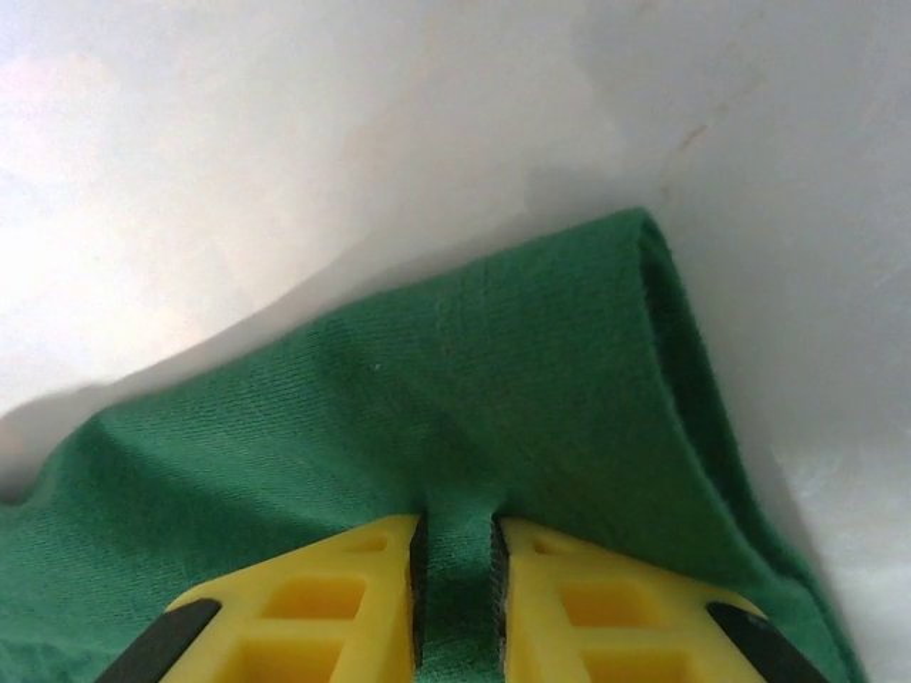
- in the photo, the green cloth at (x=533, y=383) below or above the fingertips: above
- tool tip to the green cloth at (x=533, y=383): 3.9 centimetres
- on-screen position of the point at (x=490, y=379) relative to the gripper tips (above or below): above
